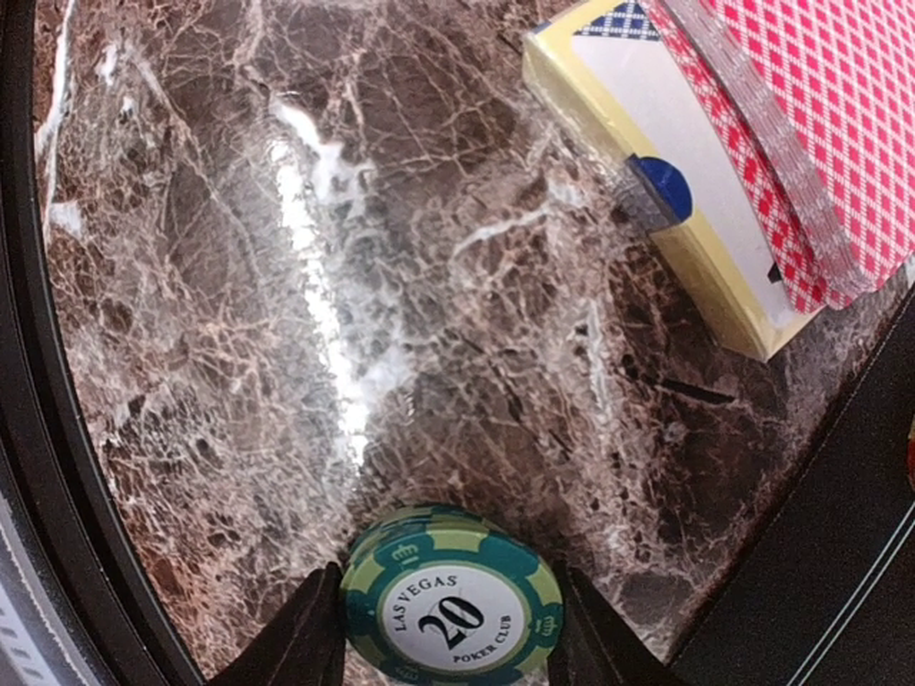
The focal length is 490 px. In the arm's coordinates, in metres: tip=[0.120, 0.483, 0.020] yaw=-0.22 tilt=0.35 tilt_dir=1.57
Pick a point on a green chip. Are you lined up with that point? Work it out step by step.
Green chip: at (452, 603)
Spot straight below the gripper: (446, 592)
Offset right in the image ≈ 0.002 m
Offset up in the image ≈ 0.008 m, after correcting for the viewing angle (in raw pixels, the point is below the landing spot)
Image right, in the arm's axes = (cos(yaw), sin(yaw)) = (cos(-0.22), sin(-0.22)) = (0.976, -0.218)
Image up, in the arm's axes = (-sin(yaw), cos(yaw)) = (0.218, 0.976)
Move = offset right · image right + offset up · image up = 0.002 · (0.976, -0.218) + 0.008 · (0.218, 0.976) = (0.004, 0.007) m
Target = tip + move = (0.120, 0.483) + (0.004, 0.007) = (0.124, 0.490) m
Distance to move = √(0.004² + 0.007²) = 0.008 m
Lined up (within 0.02 m)? 0.008 < 0.02, so yes
